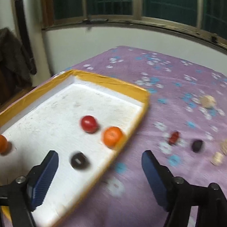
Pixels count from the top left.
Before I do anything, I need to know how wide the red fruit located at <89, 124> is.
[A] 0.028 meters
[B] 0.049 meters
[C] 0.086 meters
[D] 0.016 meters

[A]

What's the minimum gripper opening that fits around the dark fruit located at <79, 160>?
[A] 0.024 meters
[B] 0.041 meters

[A]

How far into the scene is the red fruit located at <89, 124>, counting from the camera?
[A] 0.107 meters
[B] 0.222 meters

[B]

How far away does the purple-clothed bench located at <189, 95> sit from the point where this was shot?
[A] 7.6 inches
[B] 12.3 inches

[B]

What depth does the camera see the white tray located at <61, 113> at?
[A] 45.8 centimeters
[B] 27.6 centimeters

[B]

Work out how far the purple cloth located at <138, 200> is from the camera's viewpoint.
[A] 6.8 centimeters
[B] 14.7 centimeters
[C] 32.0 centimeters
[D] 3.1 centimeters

[B]

